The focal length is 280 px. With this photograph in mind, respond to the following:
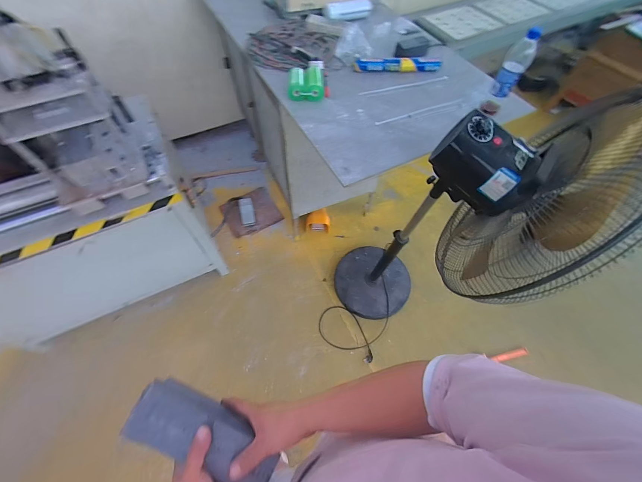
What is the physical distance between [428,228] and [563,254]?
1.281m

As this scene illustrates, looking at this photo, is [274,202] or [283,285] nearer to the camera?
[283,285]

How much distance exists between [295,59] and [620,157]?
3.066ft

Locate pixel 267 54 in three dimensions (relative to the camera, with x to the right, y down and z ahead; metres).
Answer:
(-0.194, -0.676, 1.025)

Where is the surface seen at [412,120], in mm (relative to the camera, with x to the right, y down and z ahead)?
(295, -387, 911)

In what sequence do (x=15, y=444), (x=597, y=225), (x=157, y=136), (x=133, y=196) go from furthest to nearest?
(x=15, y=444)
(x=157, y=136)
(x=133, y=196)
(x=597, y=225)

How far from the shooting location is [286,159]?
1185 millimetres

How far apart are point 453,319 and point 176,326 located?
1419mm

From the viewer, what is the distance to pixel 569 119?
27.05 inches

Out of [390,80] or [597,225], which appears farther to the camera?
[390,80]

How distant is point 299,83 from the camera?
90.2 centimetres

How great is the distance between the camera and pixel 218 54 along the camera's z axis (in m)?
1.816

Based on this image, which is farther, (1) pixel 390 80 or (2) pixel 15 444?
(2) pixel 15 444

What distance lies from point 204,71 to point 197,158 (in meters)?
0.571

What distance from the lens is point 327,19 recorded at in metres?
1.141

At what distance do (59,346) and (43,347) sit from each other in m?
0.057

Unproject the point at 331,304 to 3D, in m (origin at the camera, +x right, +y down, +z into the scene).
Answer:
(0.058, 0.350, 1.556)

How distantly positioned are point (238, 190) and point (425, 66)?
1277 mm

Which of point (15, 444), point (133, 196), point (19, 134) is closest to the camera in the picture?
point (19, 134)

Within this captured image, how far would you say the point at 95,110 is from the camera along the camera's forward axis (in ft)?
2.553

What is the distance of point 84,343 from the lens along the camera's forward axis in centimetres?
140.5

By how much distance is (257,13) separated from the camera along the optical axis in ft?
4.075

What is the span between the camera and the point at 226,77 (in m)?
1.908
